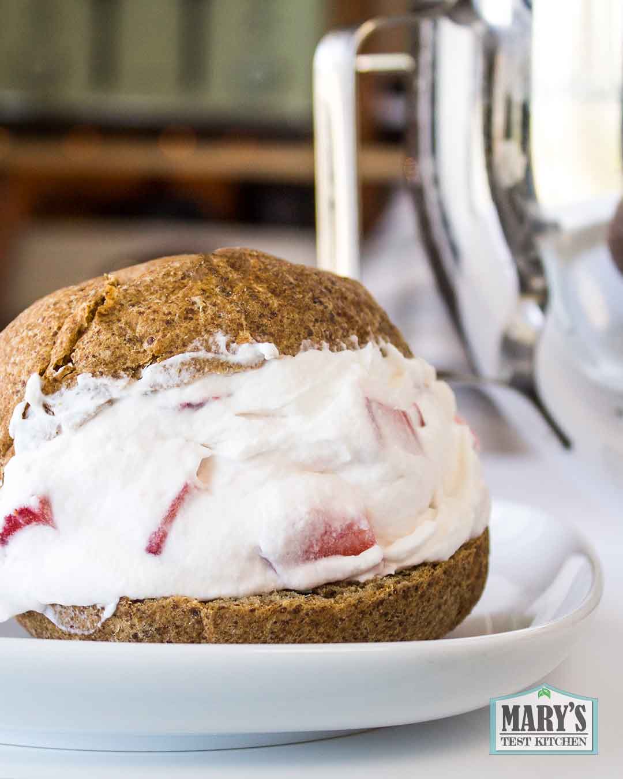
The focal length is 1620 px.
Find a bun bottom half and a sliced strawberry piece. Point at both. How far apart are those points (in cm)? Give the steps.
Bun bottom half: at (293, 611), depth ≈ 30.8 cm
Sliced strawberry piece: at (337, 538), depth ≈ 31.2 cm
Gap in the image plane ≈ 1.6 cm
Depth gap = 31.2 − 30.8 = 0.4 cm
Straight-line distance = √(gap in the image plane² + depth gap²) = √(1.6² + 0.4²) = 1.6 cm
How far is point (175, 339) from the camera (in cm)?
31.8
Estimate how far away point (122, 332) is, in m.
0.320
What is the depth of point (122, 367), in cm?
31.6
